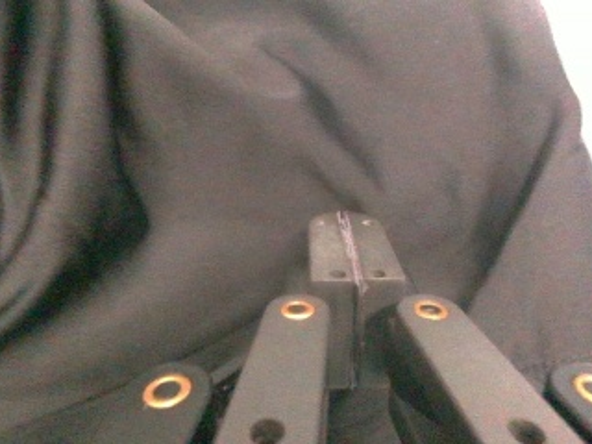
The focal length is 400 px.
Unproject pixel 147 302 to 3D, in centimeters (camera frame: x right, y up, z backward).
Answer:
(-3.4, -1.9, -9.3)

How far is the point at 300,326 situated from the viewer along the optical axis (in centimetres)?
6.9

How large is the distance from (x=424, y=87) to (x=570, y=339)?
8.3 centimetres

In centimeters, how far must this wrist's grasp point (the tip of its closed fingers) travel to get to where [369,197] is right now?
1.7

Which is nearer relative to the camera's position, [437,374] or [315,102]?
[437,374]

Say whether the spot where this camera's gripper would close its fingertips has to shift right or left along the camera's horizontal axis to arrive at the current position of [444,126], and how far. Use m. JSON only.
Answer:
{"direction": "right", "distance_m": 0.034}

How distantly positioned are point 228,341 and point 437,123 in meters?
0.09

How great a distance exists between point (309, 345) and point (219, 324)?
0.04 metres

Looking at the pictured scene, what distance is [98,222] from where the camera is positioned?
3.81 inches

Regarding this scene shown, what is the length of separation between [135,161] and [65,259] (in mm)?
28

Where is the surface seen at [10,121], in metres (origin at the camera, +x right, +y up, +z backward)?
(-0.066, 0.023, -0.093)

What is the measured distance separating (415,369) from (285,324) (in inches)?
0.89

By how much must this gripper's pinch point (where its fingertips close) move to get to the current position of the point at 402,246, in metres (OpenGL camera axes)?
(0.020, 0.000, -0.003)

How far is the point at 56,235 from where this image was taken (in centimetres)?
9.2

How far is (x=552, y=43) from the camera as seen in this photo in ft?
0.42

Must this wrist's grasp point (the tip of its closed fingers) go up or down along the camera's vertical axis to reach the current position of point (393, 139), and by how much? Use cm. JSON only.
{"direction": "up", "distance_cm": 3.1}

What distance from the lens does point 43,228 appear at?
0.301 ft

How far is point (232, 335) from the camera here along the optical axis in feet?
0.33

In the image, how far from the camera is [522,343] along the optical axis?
113 millimetres

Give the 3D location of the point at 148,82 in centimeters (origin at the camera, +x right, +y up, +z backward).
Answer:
(-3.6, 3.4, -9.8)

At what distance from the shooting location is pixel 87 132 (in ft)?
0.31

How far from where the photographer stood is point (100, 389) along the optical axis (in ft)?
0.30

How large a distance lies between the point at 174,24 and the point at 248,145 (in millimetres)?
37

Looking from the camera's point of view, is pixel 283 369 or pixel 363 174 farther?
pixel 363 174

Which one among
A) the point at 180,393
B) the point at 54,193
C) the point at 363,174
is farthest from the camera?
the point at 363,174

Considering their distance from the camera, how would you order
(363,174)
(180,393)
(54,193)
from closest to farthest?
(180,393), (54,193), (363,174)

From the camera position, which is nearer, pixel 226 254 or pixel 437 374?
pixel 437 374
